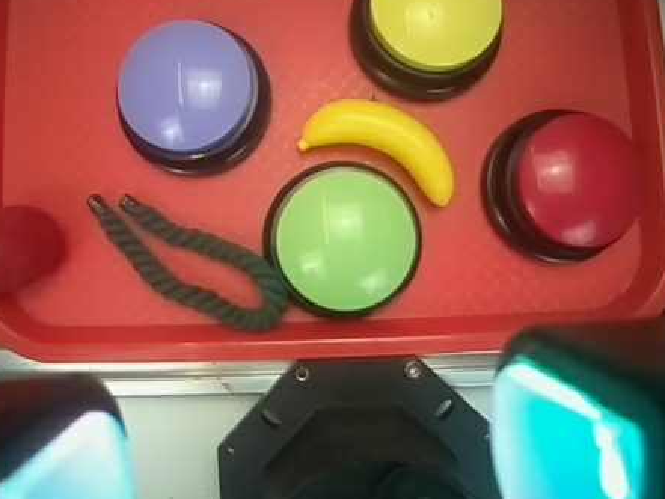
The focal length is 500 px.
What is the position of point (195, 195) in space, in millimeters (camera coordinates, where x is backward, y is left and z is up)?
(-282, 79, 31)

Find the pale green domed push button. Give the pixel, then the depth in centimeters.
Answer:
(343, 238), 25.2 centimeters

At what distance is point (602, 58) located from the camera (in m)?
0.296

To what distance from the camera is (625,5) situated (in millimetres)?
293

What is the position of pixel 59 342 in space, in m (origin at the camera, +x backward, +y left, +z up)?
(-0.267, 0.150, -0.052)

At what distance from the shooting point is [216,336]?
10.72 inches

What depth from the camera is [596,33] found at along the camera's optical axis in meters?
0.296

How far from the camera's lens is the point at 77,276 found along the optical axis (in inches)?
10.95

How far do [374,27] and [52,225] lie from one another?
20.5 cm

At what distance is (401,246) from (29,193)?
0.703 ft

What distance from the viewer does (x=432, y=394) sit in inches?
10.80

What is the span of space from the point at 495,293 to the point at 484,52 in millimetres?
135

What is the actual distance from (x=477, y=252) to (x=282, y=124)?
135 mm

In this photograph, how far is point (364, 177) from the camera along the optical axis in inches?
10.04

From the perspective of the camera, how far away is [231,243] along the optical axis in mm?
276
